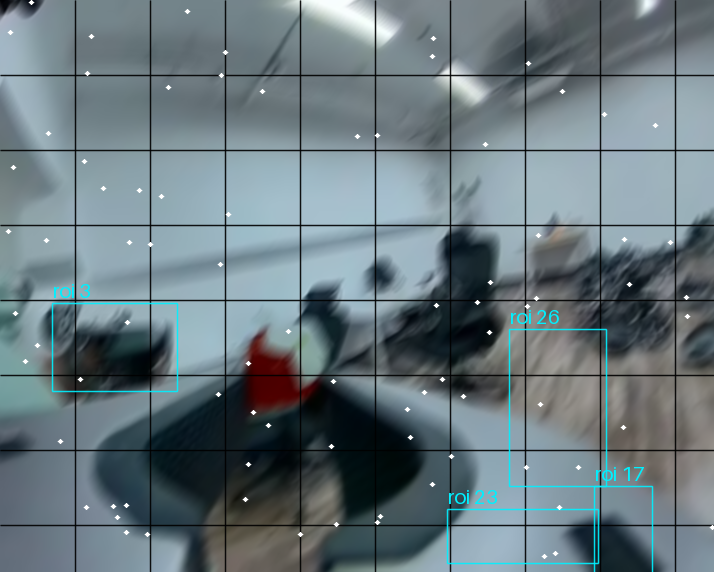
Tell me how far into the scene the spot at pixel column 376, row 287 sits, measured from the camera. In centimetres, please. Around 318cm
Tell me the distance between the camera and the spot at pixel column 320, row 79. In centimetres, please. Around 236cm
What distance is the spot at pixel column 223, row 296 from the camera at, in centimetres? Around 202cm
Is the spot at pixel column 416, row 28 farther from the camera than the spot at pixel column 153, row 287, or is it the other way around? The spot at pixel column 416, row 28
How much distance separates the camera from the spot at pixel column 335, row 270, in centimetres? Around 286cm
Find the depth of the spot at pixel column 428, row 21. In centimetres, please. Around 198cm
